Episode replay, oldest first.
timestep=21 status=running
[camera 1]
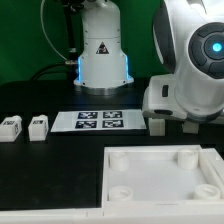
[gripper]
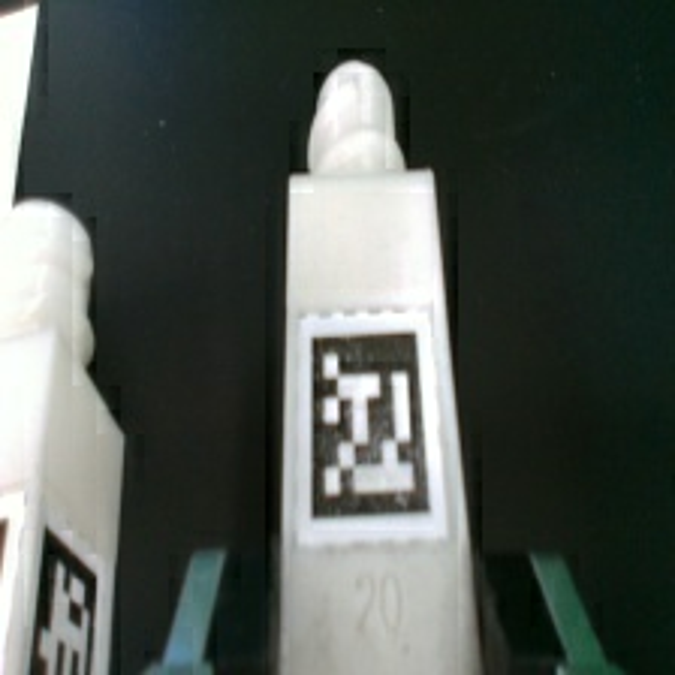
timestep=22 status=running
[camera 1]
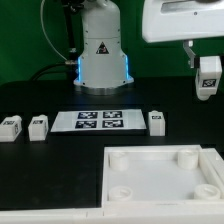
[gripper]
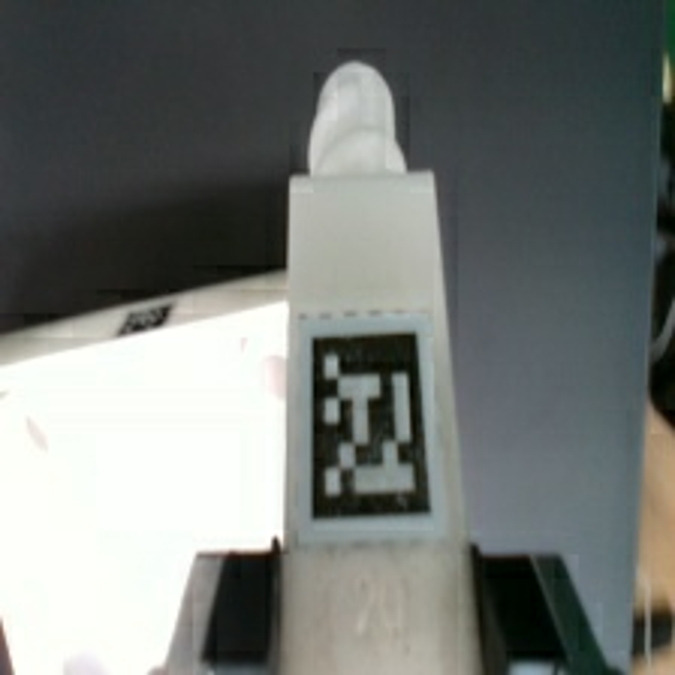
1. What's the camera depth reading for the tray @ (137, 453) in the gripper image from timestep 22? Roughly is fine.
The distance from the camera to the tray @ (137, 453) in the gripper image from timestep 22 is 24 centimetres.
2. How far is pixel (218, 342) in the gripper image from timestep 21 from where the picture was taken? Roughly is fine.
The estimated depth of pixel (218, 342) in the gripper image from timestep 21 from the camera is 13 centimetres.
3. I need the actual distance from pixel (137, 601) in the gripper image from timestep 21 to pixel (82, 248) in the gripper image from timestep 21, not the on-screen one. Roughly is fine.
Taking depth into account, pixel (137, 601) in the gripper image from timestep 21 and pixel (82, 248) in the gripper image from timestep 21 are 5 centimetres apart.
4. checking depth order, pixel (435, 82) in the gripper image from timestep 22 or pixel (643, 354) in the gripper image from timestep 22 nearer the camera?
Measured from the camera, the closer of pixel (435, 82) in the gripper image from timestep 22 and pixel (643, 354) in the gripper image from timestep 22 is pixel (435, 82) in the gripper image from timestep 22.
